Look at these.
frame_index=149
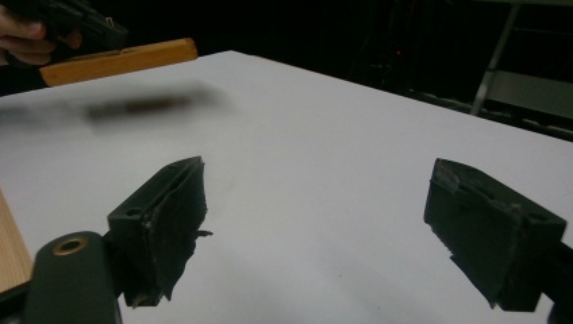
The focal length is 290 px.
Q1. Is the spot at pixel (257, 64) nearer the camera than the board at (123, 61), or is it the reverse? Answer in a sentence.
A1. The board at (123, 61) is closer.

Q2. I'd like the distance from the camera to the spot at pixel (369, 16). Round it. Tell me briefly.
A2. 163 centimeters.

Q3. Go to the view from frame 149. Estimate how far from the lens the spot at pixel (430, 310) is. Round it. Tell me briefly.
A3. Somewhere near 18 centimeters.

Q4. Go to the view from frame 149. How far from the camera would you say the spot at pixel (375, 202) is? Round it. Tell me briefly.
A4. Looks like 27 centimeters.

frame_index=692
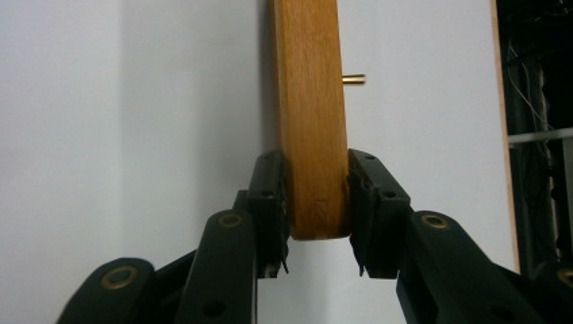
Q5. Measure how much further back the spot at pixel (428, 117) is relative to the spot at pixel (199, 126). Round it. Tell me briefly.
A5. Roughly 11 centimeters farther from the camera.

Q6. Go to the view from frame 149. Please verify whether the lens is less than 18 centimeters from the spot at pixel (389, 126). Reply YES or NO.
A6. NO

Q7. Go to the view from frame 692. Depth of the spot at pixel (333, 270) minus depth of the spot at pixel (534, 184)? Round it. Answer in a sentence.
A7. Depth difference is -141 centimeters.

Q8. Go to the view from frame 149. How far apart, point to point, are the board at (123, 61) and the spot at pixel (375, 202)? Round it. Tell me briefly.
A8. Approximately 32 centimeters.

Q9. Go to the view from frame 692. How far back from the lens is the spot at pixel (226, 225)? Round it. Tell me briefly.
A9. Estimated at 7 centimeters.

